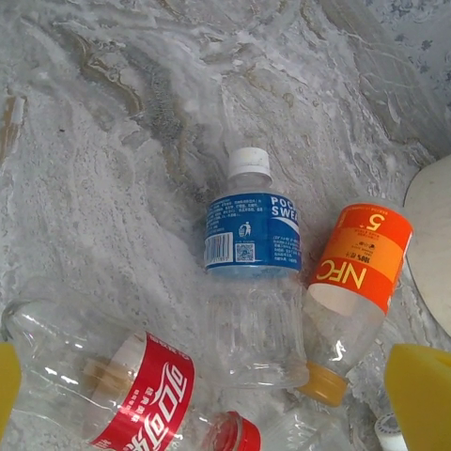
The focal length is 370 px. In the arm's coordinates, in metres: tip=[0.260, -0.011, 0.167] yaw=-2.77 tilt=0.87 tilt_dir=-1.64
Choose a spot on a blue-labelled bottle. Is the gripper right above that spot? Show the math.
Blue-labelled bottle: at (253, 237)
Going straight down, the gripper lands at: (105, 354)
Error right in the picture ≈ 0.084 m
Error up in the picture ≈ 0.068 m
Picture right, in the arm's axes = (cos(yaw), sin(yaw)) = (cos(-2.77), sin(-2.77)) = (-0.932, -0.363)
Picture up, in the arm's axes = (-sin(yaw), cos(yaw)) = (0.363, -0.932)
Move = error right × picture right + error up × picture up = 0.084 × (-0.932, -0.363) + 0.068 × (0.363, -0.932) = (-0.054, -0.094) m
Target = tip + move = (0.260, -0.011) + (-0.054, -0.094) = (0.206, -0.105) m
Length of the move = √((-0.054)² + (-0.094)²) = 0.108 m
Lined up (within 0.02 m)? 0.108 ≥ 0.02, so no
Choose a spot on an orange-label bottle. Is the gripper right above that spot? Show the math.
Orange-label bottle: at (364, 254)
Going straight down, the gripper lands at: (105, 354)
Error right in the picture ≈ 0.182 m
Error up in the picture ≈ 0.068 m
Picture right, in the arm's axes = (cos(yaw), sin(yaw)) = (cos(-2.77), sin(-2.77)) = (-0.932, -0.363)
Picture up, in the arm's axes = (-sin(yaw), cos(yaw)) = (0.363, -0.932)
Move = error right × picture right + error up × picture up = 0.182 × (-0.932, -0.363) + 0.068 × (0.363, -0.932) = (-0.145, -0.129) m
Target = tip + move = (0.260, -0.011) + (-0.145, -0.129) = (0.115, -0.140) m
Length of the move = √((-0.145)² + (-0.129)²) = 0.194 m
Lined up (within 0.02 m)? 0.194 ≥ 0.02, so no
